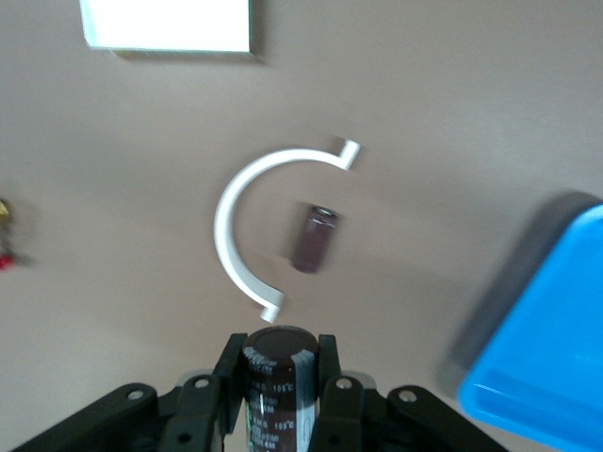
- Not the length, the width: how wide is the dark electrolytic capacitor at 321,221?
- ~26mm.
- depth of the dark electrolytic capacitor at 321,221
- ~337mm.
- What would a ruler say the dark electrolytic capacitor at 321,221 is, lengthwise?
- ~65mm.
